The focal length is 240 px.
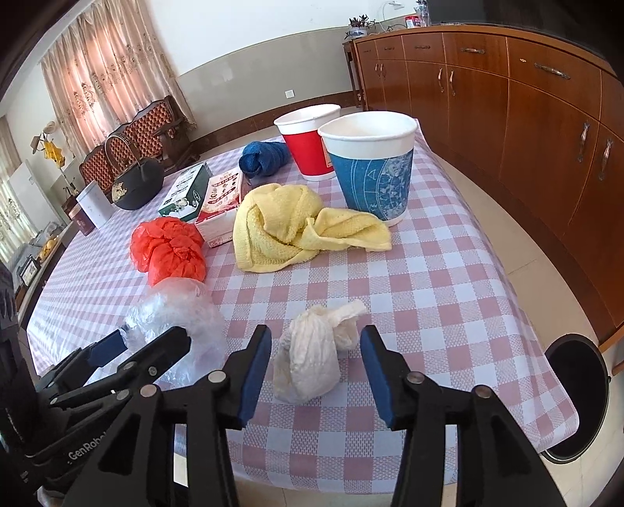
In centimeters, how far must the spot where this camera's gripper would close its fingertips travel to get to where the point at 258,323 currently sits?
5.2

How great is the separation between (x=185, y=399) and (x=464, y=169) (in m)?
1.284

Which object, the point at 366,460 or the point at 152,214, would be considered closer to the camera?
the point at 366,460

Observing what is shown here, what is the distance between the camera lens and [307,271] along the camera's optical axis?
0.182 metres

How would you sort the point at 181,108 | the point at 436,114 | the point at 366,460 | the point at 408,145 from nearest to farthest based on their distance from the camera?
the point at 366,460 → the point at 408,145 → the point at 436,114 → the point at 181,108

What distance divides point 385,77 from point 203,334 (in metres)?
1.820

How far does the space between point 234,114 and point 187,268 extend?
2574mm

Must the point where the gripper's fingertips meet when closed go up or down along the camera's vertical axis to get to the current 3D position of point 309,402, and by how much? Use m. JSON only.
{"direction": "down", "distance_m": 0.038}

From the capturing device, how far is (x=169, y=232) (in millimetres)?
188

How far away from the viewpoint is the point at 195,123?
78.69 inches

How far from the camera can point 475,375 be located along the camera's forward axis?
101mm

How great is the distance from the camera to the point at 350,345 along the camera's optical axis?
0.123 m

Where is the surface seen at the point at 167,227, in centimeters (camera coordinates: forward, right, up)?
(19.2, -13.8, 3.9)

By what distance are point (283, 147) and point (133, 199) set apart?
0.356 m

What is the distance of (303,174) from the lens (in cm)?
27.0

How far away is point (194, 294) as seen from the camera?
0.138 m

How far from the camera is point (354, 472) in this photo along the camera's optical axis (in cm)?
8.7

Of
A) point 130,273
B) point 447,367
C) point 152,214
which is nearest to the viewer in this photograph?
point 447,367

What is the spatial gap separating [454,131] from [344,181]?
1.131m

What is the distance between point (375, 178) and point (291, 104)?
2.555 meters

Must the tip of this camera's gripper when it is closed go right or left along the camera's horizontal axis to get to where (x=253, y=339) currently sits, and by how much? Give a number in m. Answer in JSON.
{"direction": "left", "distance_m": 0.028}

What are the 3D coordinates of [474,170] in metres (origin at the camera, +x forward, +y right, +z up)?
(0.864, 0.740, 0.455)

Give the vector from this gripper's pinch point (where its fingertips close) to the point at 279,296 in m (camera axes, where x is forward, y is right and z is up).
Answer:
(0.044, -0.027, 0.016)

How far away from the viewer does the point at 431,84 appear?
83.0 centimetres

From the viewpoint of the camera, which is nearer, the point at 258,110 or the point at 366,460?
the point at 366,460

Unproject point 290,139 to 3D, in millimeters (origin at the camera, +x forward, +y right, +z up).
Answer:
(231, -26, 139)

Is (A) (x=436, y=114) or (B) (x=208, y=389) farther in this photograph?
(A) (x=436, y=114)
